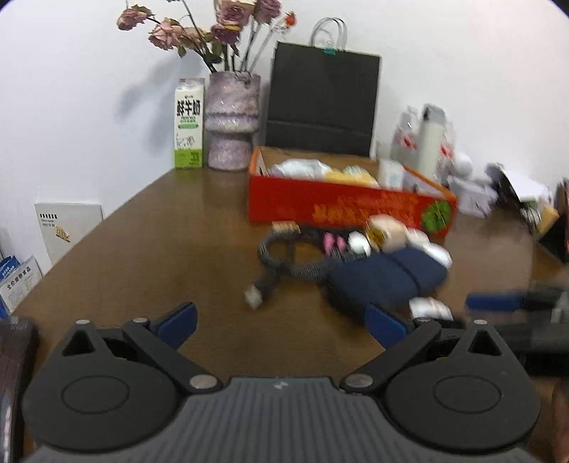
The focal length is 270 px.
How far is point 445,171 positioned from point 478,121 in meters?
0.229

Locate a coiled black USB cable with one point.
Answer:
(285, 256)

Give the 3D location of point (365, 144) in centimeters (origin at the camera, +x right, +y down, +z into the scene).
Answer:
(19.6, -22.1, 58.2)

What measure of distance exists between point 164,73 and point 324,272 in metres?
0.705

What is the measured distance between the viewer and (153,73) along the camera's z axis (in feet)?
1.923

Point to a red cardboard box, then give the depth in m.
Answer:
[338, 208], 0.350 m

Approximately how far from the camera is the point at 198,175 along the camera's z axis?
0.568 meters

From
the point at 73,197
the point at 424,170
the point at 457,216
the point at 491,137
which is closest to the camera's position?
the point at 457,216

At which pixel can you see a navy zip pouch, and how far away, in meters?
(388,278), 0.221 meters

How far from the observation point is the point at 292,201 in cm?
34.2

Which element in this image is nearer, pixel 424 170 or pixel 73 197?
pixel 424 170

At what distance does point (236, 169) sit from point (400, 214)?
40.5 centimetres

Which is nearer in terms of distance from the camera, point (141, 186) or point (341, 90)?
point (341, 90)

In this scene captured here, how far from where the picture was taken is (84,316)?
0.178m

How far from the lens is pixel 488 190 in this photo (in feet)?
2.224

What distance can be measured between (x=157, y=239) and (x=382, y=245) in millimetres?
279

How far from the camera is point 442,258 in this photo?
0.288 m

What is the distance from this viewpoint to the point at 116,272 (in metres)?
0.238

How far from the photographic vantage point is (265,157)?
1.744ft

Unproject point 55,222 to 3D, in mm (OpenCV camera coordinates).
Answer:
(-919, -64, 781)
